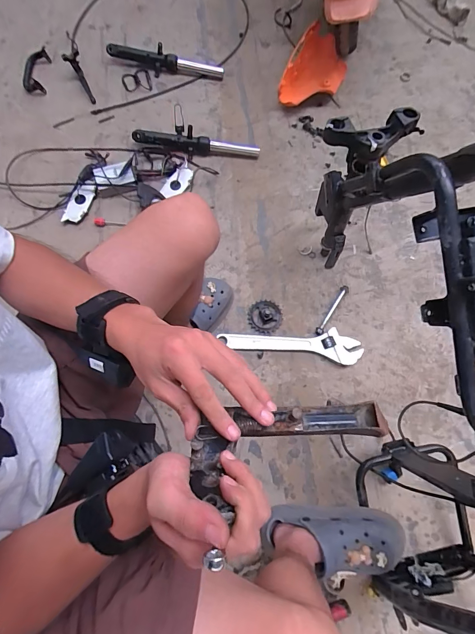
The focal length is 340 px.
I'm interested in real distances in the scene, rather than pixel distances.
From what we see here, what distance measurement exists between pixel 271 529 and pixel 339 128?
2.563 ft

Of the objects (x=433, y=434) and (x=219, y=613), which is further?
(x=433, y=434)

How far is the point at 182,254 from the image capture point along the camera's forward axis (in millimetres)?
424

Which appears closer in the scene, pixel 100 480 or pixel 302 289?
pixel 100 480

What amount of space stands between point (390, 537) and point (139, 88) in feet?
4.355

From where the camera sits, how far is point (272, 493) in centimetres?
75.3

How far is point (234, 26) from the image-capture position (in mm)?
1172

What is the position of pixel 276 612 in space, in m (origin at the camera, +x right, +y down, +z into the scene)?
(0.036, 0.276, 0.321)

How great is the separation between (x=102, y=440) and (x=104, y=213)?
0.751 metres

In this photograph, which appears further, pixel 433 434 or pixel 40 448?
pixel 433 434

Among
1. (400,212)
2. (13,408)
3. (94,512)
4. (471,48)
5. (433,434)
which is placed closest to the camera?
(94,512)

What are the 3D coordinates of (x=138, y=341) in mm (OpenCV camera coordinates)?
(-94, 23, 326)

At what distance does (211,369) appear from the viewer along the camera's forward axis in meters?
0.299

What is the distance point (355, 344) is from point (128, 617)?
69.1cm

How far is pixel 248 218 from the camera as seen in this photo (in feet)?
3.099

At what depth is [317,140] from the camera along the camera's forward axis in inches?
40.83

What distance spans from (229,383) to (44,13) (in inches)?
59.08

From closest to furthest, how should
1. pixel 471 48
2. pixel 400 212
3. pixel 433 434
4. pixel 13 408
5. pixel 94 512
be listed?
1. pixel 94 512
2. pixel 13 408
3. pixel 433 434
4. pixel 400 212
5. pixel 471 48

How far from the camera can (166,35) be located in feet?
3.877

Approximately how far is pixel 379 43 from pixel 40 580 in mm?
1580

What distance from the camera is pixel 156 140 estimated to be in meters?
0.975

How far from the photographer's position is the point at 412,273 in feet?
3.031

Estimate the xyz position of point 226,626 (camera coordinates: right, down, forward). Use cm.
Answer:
(-1.1, 28.4, 31.5)
